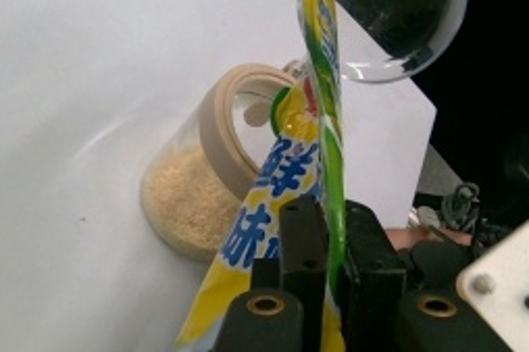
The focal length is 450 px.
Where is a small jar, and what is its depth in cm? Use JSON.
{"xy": [200, 171], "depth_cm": 21.7}
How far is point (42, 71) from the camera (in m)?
0.263
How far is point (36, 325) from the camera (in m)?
0.217
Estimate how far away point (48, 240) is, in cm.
23.3
